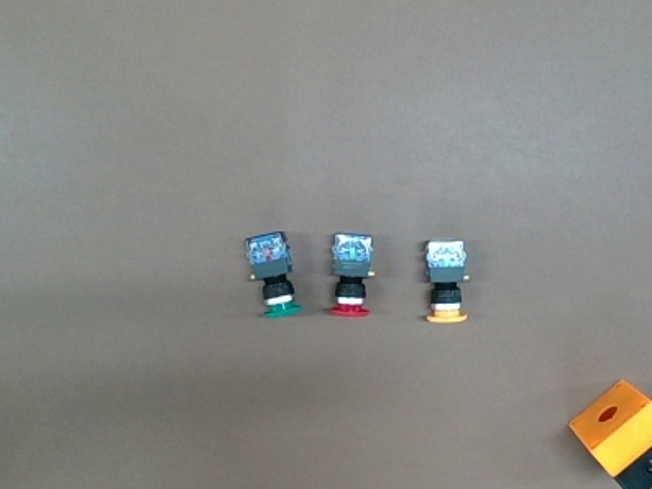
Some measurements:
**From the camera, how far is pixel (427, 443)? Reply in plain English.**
Pixel (427, 443) sits about 62.1 centimetres away.

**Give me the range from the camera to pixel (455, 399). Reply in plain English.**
Roughly 61.5 centimetres.

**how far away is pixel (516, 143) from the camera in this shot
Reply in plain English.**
Its depth is about 59.1 centimetres.

